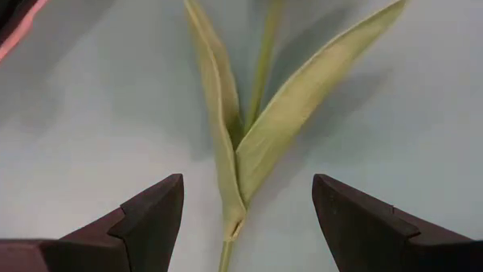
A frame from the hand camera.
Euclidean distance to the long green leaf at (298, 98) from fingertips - 4cm
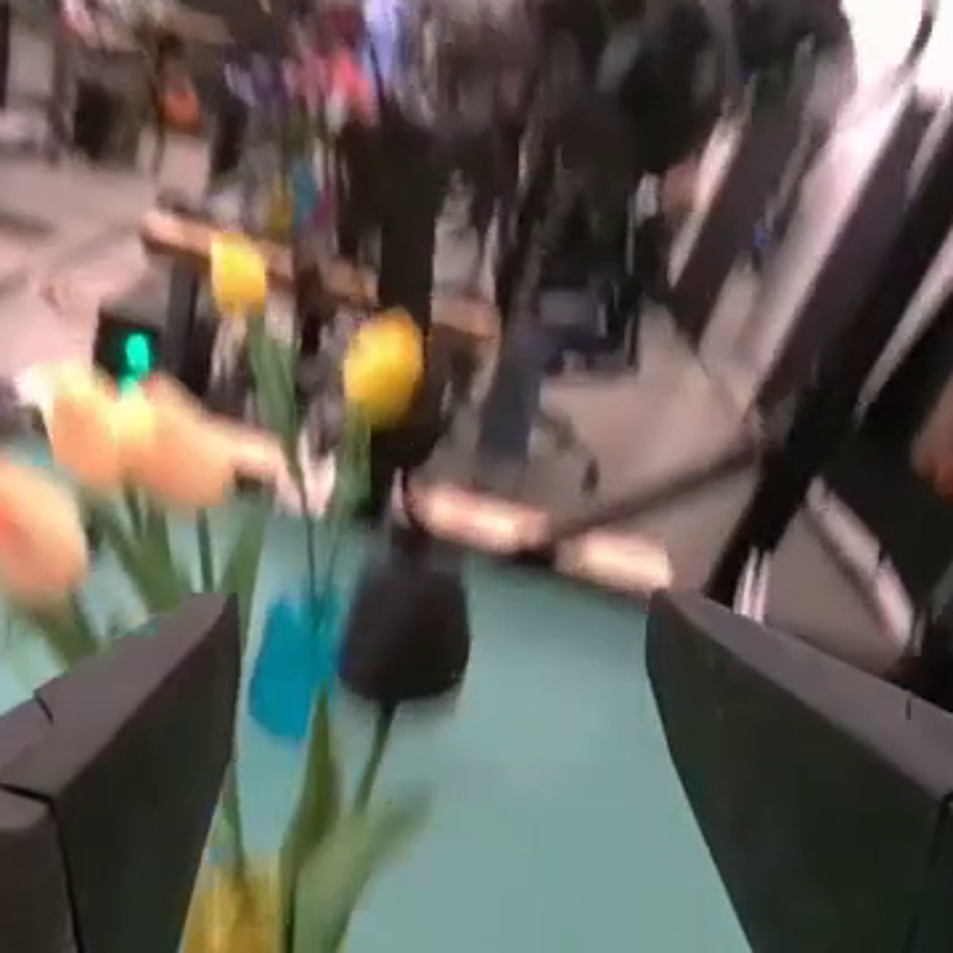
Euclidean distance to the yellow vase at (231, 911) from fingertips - 32cm
